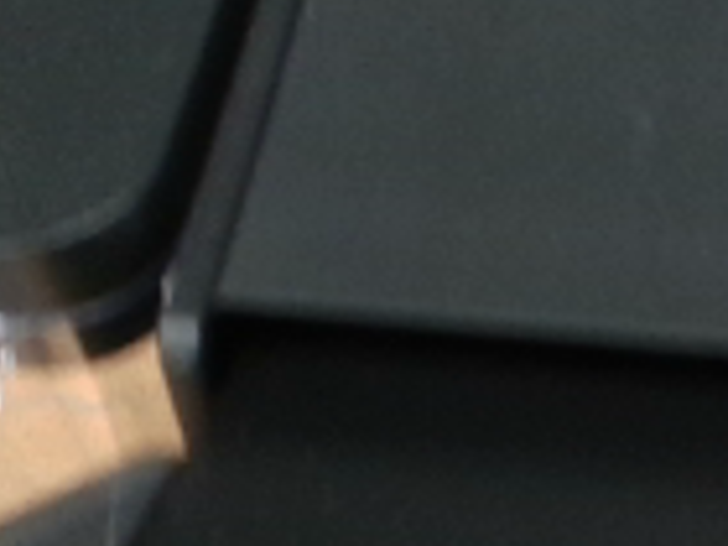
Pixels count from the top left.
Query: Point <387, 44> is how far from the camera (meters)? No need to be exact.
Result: about 0.22m
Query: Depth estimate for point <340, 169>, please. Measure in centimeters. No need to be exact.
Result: about 21cm
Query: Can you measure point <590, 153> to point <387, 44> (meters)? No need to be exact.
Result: about 0.03m
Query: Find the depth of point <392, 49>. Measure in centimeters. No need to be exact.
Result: about 22cm
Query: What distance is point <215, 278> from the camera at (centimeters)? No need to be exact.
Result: about 20cm
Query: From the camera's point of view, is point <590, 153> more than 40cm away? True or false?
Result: false
